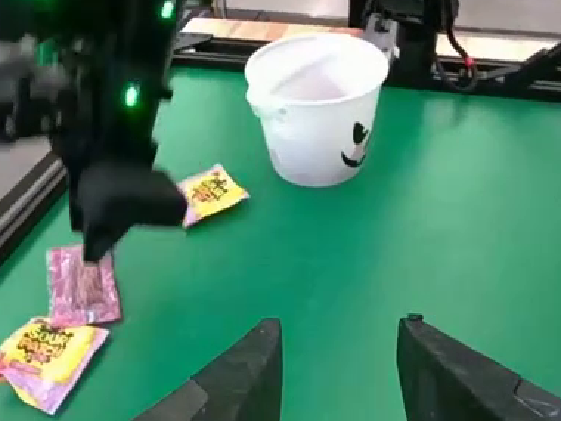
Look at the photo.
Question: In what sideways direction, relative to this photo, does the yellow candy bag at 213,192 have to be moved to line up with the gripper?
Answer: right

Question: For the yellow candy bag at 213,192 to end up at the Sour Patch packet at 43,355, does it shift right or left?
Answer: left

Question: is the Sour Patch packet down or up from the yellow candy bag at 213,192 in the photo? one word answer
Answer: down

